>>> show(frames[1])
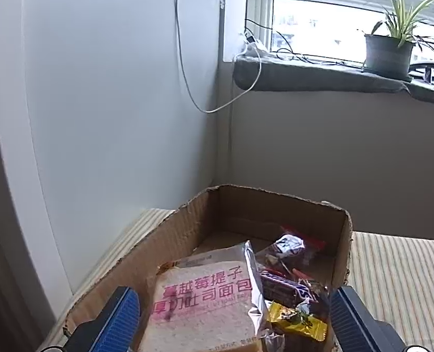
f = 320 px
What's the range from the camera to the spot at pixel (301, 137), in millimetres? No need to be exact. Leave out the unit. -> 719
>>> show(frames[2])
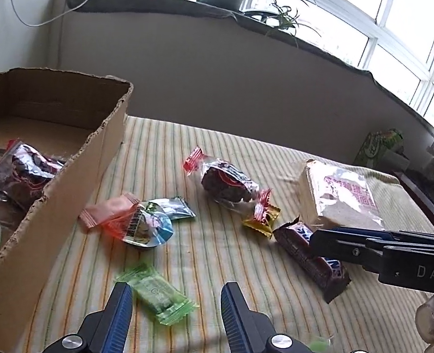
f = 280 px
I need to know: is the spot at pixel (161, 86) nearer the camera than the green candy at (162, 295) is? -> nope
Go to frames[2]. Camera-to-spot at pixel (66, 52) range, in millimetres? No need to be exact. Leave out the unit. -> 557
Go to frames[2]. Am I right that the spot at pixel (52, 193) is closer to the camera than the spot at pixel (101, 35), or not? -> yep
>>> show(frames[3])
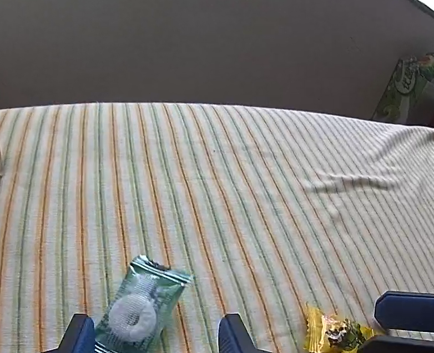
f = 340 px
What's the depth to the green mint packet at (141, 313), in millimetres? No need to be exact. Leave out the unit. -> 105
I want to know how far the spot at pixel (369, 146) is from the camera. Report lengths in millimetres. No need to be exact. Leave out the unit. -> 268
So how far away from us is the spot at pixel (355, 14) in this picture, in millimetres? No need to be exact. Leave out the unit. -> 634
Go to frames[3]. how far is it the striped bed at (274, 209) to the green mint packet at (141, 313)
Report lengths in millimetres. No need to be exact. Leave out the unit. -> 94
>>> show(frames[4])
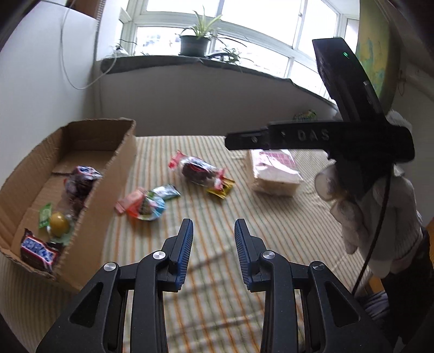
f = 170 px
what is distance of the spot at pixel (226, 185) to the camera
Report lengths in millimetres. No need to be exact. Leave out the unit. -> 225
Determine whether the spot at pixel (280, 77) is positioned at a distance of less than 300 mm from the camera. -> nope
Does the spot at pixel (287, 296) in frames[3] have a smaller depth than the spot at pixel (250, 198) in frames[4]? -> yep
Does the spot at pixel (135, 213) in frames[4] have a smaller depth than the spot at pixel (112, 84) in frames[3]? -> yep
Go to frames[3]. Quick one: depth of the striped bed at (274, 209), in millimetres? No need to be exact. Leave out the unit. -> 176
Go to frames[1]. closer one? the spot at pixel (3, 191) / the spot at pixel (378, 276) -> spot at pixel (3, 191)
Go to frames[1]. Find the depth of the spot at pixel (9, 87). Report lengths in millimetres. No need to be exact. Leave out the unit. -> 171
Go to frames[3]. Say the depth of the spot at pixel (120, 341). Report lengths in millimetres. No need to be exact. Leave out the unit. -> 100
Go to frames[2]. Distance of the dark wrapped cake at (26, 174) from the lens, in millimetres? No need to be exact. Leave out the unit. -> 129
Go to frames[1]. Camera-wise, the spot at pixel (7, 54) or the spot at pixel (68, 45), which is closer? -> spot at pixel (7, 54)
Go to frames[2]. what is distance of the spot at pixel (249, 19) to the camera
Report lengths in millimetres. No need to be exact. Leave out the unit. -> 608
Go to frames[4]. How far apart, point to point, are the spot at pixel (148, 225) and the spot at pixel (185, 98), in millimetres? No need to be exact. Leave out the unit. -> 602
